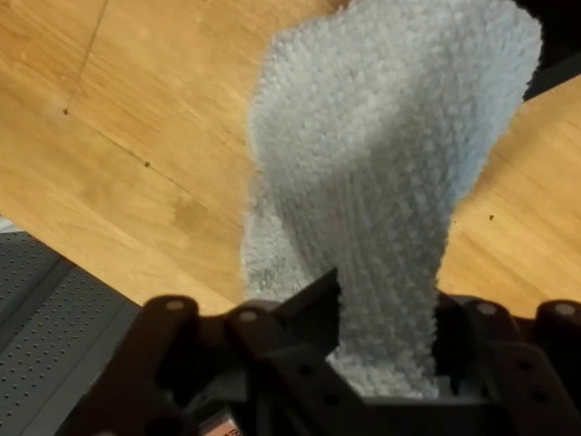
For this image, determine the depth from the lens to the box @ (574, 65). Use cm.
approximately 24.5 centimetres
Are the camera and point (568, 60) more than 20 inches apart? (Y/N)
N
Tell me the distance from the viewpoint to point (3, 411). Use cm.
approximately 94.6 centimetres
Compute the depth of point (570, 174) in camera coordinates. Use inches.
approximately 15.8 inches
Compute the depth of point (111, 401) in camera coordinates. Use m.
approximately 0.091 metres
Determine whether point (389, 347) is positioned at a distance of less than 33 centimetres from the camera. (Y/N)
Y
